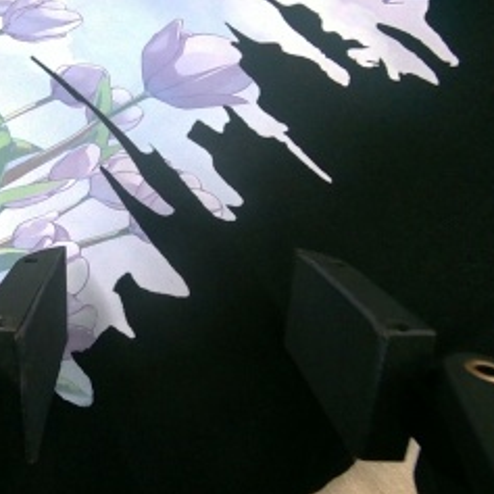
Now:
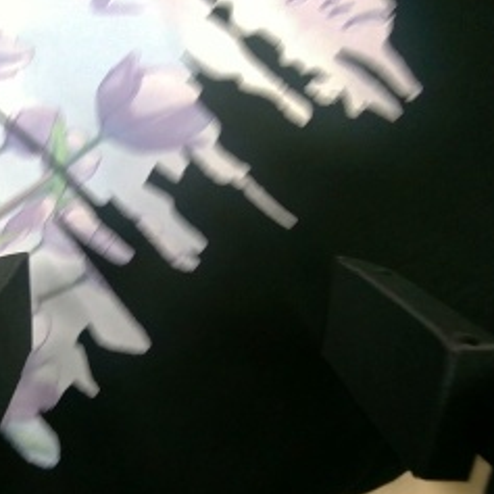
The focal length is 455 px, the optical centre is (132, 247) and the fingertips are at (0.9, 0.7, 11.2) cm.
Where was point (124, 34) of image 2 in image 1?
[170, 3]
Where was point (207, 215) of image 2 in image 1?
[247, 169]
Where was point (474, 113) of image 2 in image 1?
out of view
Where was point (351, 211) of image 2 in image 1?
[387, 171]
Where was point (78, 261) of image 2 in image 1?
[122, 210]
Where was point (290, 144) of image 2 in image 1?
[327, 108]
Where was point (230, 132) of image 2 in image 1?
[269, 94]
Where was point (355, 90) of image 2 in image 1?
[391, 61]
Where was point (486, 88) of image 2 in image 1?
out of view
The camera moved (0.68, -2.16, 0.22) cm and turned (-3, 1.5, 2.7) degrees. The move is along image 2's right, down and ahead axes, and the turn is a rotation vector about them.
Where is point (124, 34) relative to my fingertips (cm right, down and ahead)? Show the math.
Match in image 1: (170, 3)
Lens distortion: small
With the camera's turn undone = (170, 3) rotated by (3, -1.5, -2.7) degrees = (147, -29)
Parallax in y = -29 - 34 = -63 px
Pixels from centre = -29 - 247 = -276 px
Depth = (focal length × move down - pixels from centre × move ahead) / parallax = (455 × (-2.16) - (-276) × 0.22) / (-63) = (-982.8 - (-60.72)) / (-63) = -922.08 / (-63) = 14.6 cm
Right of the camera = (x - centre x) × depth / focal length = (124 - 132) × 14.6 / 455 = -0.3 cm
Down from the camera = (y - centre y) × depth / focal length = (34 - 247) × 14.6 / 455 = -6.8 cm
Offset = (right, down, depth) - fingertips = (-0.3, -6.8, 14.6) - (0.9, 0.7, 11.2) = (-1.2, -7.5, 3.4) cm
Would closing now pinch that exact spot? no
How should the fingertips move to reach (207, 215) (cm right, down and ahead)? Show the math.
Match in image 1: (247, 169)
Lens distortion: small
With the camera's turn undone = (247, 169) rotated by (3, -1.5, -2.7) degrees = (231, 140)
Parallax in y = 140 - 215 = -75 px
Pixels from centre = 140 - 247 = -107 px
Depth = (focal length × move down - pixels from centre × move ahead) / parallax = (455 × (-2.16) - (-107) × 0.22) / (-75) = (-982.8 - (-23.54)) / (-75) = -959.26 / (-75) = 12.8 cm
Right of the camera = (x - centre x) × depth / focal length = (207 - 132) × 12.8 / 455 = 2.1 cm
Down from the camera = (y - centre y) × depth / focal length = (215 - 247) × 12.8 / 455 = -0.9 cm
Offset = (right, down, depth) - fingertips = (2.1, -0.9, 12.8) - (0.9, 0.7, 11.2) = (1.2, -1.6, 1.6) cm
Would closing now pinch that exact spot? no
